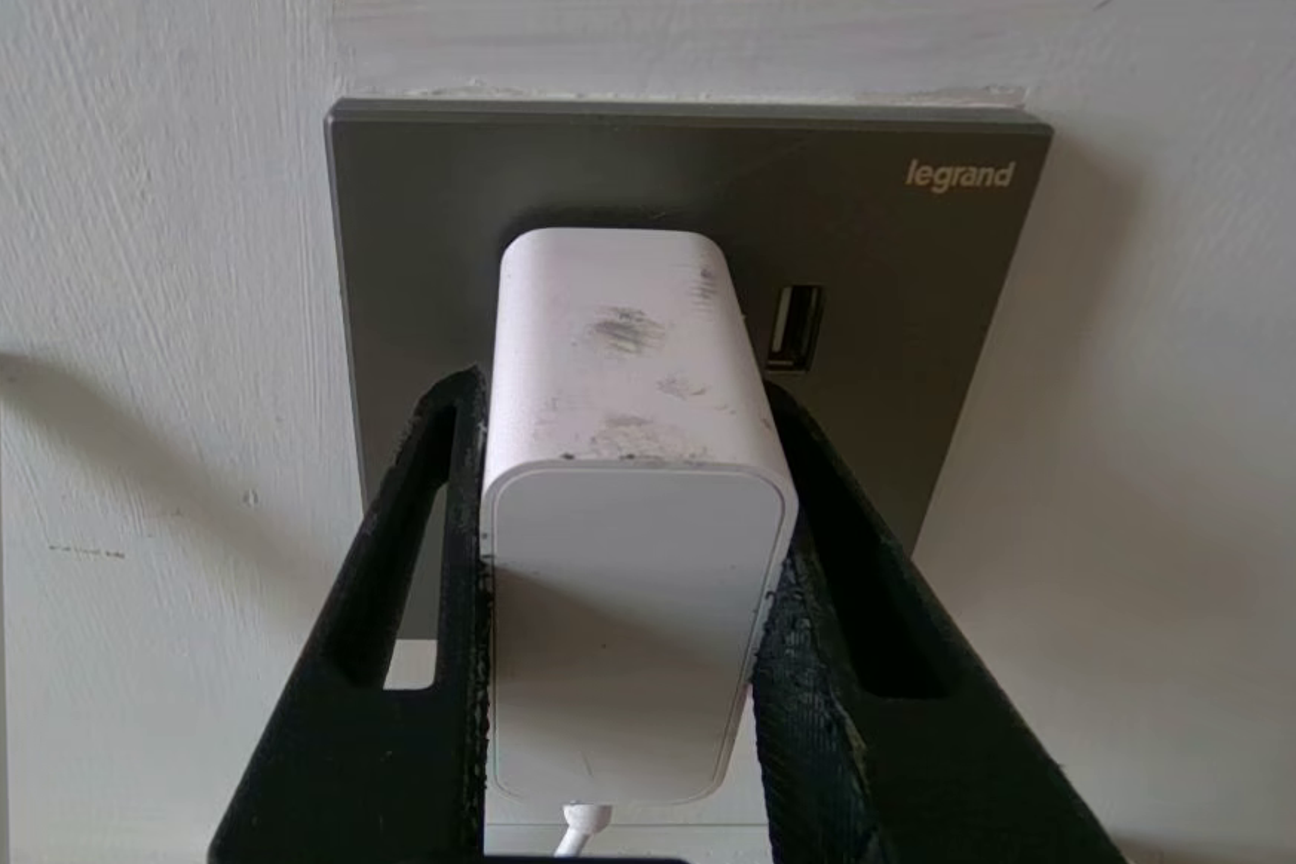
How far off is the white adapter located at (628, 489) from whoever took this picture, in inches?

3.6

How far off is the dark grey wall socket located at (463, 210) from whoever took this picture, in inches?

4.7

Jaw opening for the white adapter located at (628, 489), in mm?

31

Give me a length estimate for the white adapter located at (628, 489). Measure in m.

0.071

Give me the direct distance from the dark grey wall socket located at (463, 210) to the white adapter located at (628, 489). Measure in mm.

47

